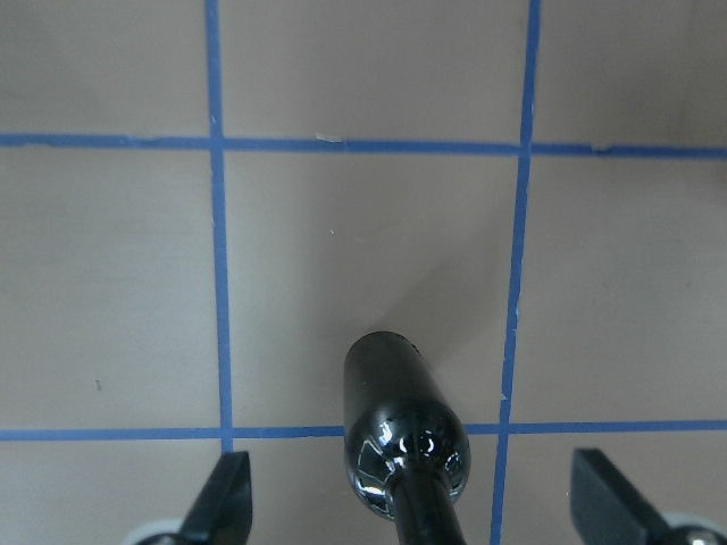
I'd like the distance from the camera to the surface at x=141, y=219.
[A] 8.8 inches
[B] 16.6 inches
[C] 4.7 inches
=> [B] 16.6 inches
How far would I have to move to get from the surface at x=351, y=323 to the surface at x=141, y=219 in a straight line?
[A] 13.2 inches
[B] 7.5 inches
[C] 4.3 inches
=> [B] 7.5 inches
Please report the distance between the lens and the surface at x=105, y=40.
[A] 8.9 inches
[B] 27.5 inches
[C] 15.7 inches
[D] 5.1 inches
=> [C] 15.7 inches
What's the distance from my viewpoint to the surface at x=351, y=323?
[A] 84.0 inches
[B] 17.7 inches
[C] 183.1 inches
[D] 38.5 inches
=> [B] 17.7 inches
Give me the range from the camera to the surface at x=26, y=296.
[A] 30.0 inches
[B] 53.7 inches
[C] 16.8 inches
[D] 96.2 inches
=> [C] 16.8 inches
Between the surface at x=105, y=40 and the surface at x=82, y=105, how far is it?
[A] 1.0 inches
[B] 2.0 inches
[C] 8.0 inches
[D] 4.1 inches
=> [B] 2.0 inches
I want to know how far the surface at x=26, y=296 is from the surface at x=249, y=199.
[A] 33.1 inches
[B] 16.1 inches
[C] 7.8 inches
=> [C] 7.8 inches
